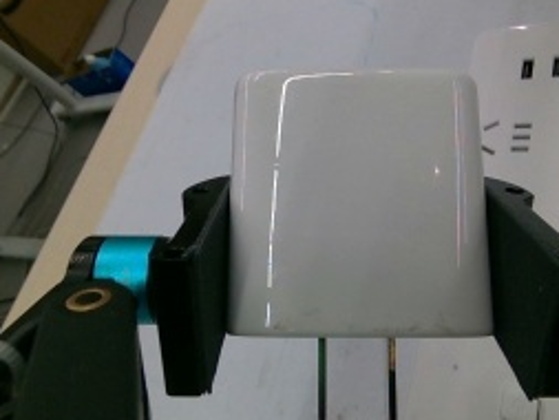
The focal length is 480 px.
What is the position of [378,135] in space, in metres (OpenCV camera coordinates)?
(0.019, -0.014, 0.088)

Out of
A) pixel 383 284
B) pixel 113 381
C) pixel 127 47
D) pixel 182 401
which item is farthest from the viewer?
pixel 127 47

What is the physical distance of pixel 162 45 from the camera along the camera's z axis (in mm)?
496

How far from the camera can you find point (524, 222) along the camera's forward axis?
0.079m

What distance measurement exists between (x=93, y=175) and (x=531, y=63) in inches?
14.28

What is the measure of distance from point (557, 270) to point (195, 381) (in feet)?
0.192

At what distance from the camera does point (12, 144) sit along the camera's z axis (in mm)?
2639

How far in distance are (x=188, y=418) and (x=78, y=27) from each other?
3.050m

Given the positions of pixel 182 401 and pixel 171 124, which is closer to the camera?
pixel 182 401

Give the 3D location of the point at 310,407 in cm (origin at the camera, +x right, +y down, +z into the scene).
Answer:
(1.6, 9.8, 23.7)

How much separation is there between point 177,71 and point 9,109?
289.7 cm

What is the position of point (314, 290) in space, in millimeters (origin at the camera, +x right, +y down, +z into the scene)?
(6, 14, 84)

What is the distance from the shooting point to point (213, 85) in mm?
408

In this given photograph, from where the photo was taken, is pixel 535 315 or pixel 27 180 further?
pixel 27 180

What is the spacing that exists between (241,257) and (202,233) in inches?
0.46

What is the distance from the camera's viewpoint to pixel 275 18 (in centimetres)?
40.6

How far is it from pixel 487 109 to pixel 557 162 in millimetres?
45

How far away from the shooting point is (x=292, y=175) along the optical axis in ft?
0.282

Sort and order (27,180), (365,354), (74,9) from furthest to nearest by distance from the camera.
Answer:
(74,9) > (27,180) > (365,354)

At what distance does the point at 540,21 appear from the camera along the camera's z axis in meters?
0.271

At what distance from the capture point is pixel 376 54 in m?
0.327

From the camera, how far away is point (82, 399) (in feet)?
0.176

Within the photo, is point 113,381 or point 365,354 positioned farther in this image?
point 365,354
